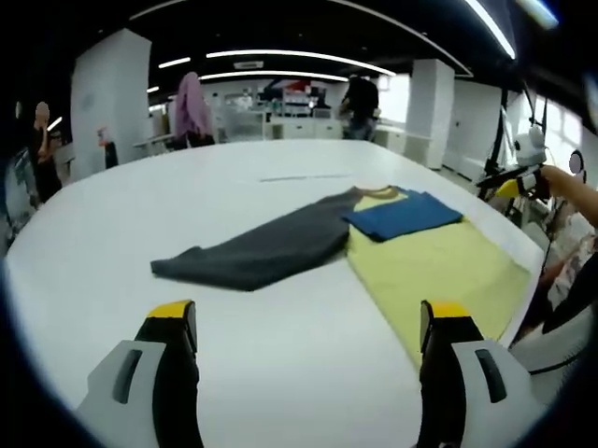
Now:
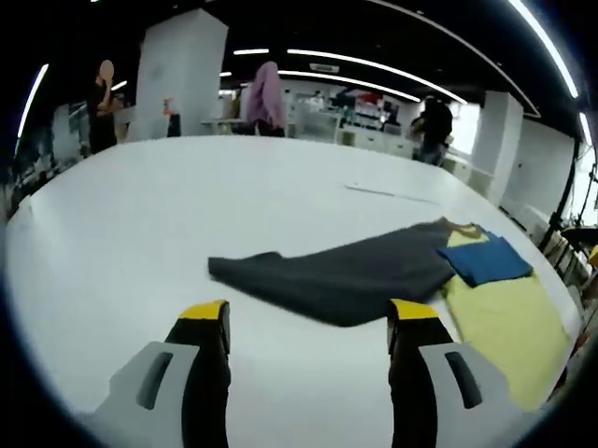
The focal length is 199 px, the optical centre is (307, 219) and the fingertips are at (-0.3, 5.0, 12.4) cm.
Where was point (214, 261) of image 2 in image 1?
[155, 263]
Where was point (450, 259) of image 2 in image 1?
[354, 222]
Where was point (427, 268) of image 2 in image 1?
[328, 233]
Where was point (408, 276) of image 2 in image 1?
[309, 243]
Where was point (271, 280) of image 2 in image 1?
[195, 267]
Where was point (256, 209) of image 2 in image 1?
[185, 217]
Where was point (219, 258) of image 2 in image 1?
[158, 260]
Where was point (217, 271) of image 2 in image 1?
[158, 269]
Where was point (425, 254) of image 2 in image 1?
[328, 222]
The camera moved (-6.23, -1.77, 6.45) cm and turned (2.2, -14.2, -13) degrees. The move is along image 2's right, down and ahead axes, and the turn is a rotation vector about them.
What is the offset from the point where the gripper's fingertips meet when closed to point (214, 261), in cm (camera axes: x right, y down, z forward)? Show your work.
Same point in image 1: (155, 263)
Lens distortion: too large to triangulate
Depth by eye ≈ 19.9 cm
Right of the camera ≈ -10.3 cm
Down from the camera ≈ 4.6 cm
From the fingertips = (right, down, depth) - fingertips = (-10.3, 4.6, 19.9) - (-0.3, 5.0, 12.4) = (-10.0, -0.4, 7.5) cm
Would closing now pinch that exact spot? no
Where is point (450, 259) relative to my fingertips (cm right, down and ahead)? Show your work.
Same point in image 1: (354, 222)
Lens distortion: too large to triangulate
Depth by eye ≈ 24.7 cm
Right of the camera ≈ 22.4 cm
Down from the camera ≈ 6.3 cm
From the fingertips = (right, down, depth) - fingertips = (22.4, 6.3, 24.7) - (-0.3, 5.0, 12.4) = (22.7, 1.3, 12.3) cm
Would closing now pinch that exact spot? no
